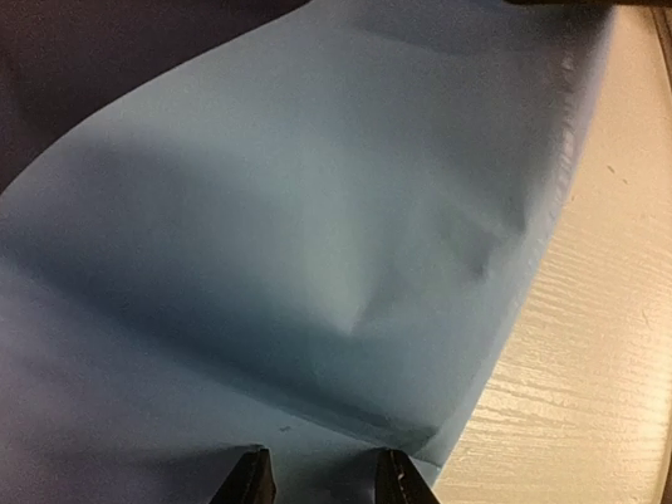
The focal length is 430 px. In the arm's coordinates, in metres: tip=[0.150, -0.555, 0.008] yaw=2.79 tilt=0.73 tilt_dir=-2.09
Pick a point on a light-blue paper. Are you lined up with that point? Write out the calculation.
Light-blue paper: at (280, 252)
Going straight down, the gripper lands at: (328, 463)
Gap right in the picture ~ -0.012 m
Gap up in the picture ~ 0.053 m
Picture right, in the arm's axes = (cos(yaw), sin(yaw)) = (cos(2.79), sin(2.79)) = (-0.939, 0.344)
Picture up, in the arm's axes = (-sin(yaw), cos(yaw)) = (-0.344, -0.939)
Move = gap right * picture right + gap up * picture up = -0.012 * (-0.939, 0.344) + 0.053 * (-0.344, -0.939) = (-0.007, -0.054) m
Target = tip + move = (0.150, -0.555) + (-0.007, -0.054) = (0.143, -0.609) m
Distance to move = sqrt((-0.007)**2 + (-0.054)**2) = 0.054 m
Lined up (within 0.02 m)? 0.054 >= 0.02, so no
